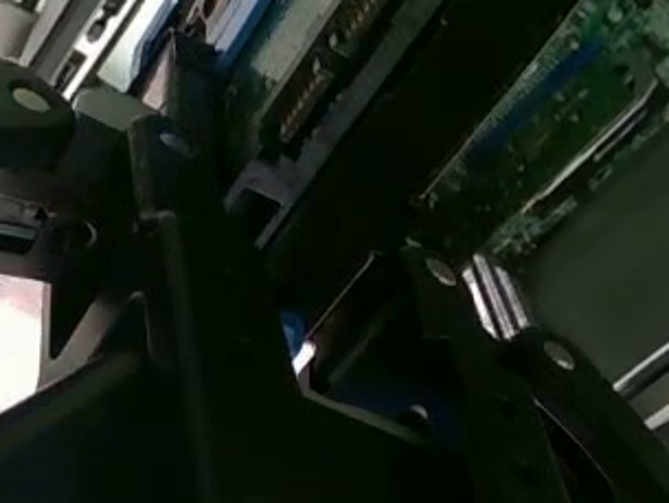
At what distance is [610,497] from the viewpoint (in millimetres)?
112

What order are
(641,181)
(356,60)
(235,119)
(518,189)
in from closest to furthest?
(356,60) < (235,119) < (518,189) < (641,181)

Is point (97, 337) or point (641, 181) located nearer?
point (97, 337)

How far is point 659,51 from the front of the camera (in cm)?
52.9

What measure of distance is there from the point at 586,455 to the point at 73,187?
2.91 inches

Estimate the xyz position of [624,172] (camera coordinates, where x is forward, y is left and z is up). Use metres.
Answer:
(0.574, -0.180, 0.051)

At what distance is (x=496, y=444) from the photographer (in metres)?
0.10

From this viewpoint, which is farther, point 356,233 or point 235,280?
point 356,233

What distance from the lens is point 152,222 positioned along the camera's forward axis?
98 millimetres

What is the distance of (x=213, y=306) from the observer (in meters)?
0.09

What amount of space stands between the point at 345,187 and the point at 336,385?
2.8 cm

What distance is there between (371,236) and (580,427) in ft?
0.12

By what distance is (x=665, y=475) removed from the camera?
0.11 meters

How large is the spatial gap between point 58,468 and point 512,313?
0.51m

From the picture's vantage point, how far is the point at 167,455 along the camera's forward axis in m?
0.08

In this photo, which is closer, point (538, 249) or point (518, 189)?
point (518, 189)

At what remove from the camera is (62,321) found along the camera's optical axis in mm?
108

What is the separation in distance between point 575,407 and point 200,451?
63 millimetres

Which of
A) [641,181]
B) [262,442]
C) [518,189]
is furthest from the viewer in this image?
[641,181]

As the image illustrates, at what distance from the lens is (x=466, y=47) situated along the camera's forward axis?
0.12 m

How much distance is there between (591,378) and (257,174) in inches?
2.14

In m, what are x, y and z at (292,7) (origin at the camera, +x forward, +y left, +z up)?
(0.144, 0.007, 0.041)

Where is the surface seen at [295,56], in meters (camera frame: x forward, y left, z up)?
(0.129, 0.006, 0.029)
